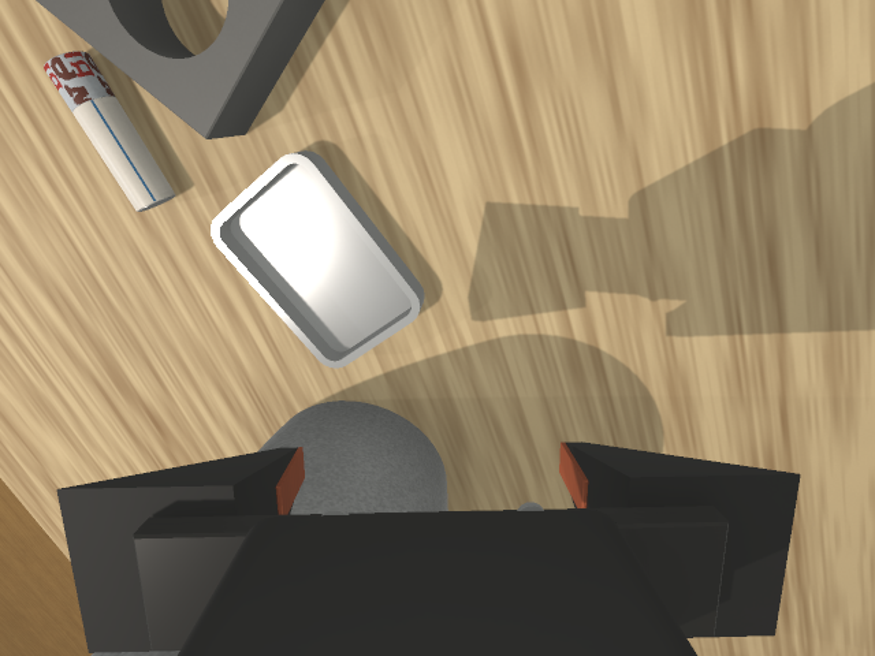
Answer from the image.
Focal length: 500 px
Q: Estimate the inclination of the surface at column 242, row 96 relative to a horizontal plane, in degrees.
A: 90°
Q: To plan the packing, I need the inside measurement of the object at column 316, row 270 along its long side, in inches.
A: 2.5 in
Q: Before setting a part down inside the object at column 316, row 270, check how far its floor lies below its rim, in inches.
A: 0.3 in
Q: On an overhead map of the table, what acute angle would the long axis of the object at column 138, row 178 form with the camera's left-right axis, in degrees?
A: 66°
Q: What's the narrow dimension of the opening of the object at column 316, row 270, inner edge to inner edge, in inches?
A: 1.7 in
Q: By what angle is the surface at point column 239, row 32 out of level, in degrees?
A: 0°
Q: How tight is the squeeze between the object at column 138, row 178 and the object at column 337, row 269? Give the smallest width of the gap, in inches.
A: 0.7 in
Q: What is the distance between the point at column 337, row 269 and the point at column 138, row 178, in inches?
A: 2.9 in
